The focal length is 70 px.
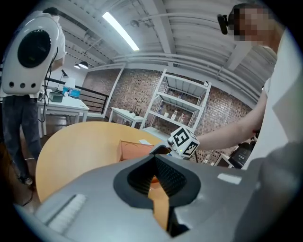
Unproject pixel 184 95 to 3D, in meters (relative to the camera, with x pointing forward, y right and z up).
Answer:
(1.808, 0.895, 0.673)

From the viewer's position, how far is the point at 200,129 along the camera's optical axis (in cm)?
166.5

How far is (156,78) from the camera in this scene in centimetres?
215.4

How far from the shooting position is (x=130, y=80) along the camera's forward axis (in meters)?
2.498

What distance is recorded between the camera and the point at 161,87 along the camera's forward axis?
6.728 ft

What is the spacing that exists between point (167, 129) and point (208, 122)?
3.691 feet

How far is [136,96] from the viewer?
2.374 meters

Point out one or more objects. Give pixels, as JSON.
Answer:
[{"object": "container", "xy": [135, 149]}]

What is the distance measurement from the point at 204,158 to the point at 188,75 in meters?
2.412

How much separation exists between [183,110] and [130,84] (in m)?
2.062

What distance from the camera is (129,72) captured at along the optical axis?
100.10 inches

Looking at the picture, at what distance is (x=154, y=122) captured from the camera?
6.728 feet

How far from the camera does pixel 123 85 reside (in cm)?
259.7

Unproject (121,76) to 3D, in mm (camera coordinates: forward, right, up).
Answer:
(2664, -1328, 1874)
